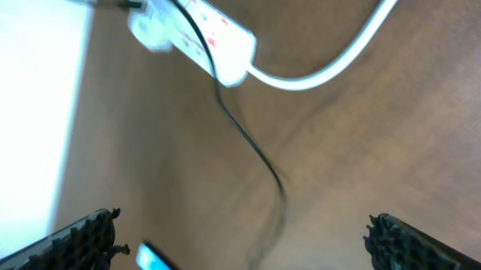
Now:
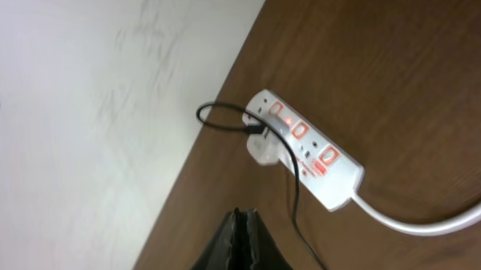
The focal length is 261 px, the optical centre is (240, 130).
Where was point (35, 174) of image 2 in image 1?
out of view
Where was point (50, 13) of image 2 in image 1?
out of view
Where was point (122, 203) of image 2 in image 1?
[6, 133]
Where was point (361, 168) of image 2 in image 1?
[254, 38]
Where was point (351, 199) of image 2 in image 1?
[247, 72]
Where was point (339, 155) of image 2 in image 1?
[228, 24]
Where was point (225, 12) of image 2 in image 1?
out of view
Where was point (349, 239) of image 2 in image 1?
[249, 112]
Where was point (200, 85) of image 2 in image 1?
out of view
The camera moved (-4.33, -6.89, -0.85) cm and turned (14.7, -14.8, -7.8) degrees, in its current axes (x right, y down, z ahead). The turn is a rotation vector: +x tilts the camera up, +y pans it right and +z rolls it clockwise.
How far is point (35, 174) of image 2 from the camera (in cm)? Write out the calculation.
In image 1: out of view, so can't triangulate
Depth ~ 41.3 cm
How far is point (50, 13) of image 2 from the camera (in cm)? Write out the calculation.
In image 1: out of view, so can't triangulate
Depth ~ 30.3 cm
